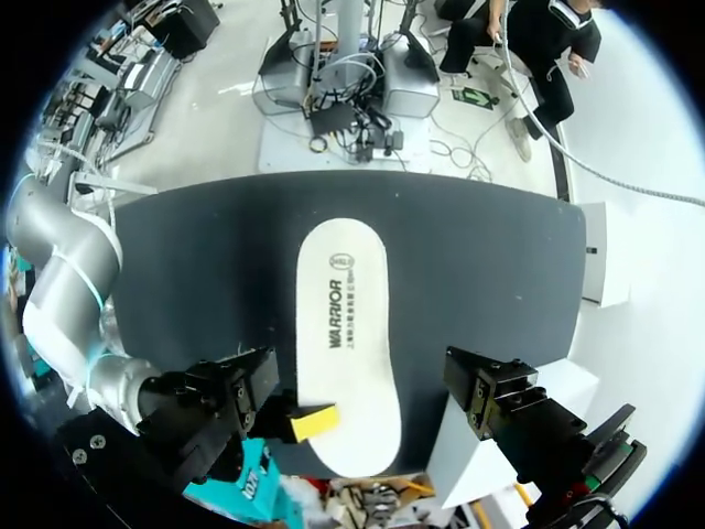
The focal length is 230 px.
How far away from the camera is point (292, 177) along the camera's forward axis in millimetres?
329

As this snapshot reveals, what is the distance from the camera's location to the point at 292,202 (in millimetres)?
334

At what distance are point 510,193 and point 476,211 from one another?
0.093m

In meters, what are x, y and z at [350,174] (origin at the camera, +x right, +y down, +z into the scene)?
(-0.012, -0.145, 0.333)

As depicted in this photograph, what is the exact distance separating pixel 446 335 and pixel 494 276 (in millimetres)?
135

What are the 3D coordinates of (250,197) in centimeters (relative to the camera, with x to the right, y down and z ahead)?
(-17.2, -11.5, 32.9)

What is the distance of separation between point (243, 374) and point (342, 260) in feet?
0.357

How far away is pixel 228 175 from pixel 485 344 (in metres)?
1.263

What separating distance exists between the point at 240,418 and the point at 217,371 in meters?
0.019

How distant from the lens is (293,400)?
168 millimetres

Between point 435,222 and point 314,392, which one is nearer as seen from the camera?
point 314,392

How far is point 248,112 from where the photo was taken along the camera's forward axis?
954 millimetres

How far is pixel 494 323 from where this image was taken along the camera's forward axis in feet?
1.228

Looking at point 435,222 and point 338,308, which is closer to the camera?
point 338,308

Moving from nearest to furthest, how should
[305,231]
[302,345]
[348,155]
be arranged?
[302,345], [305,231], [348,155]

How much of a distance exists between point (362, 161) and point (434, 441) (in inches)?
41.08

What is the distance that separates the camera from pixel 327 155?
3.118 feet

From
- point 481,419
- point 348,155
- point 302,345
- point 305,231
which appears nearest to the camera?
point 481,419

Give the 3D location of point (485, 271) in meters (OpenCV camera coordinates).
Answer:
(0.219, 0.002, 0.361)

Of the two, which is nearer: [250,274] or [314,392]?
[314,392]

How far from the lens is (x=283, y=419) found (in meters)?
0.141

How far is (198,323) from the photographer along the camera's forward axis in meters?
0.348

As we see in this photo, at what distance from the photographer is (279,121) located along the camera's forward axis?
912 millimetres
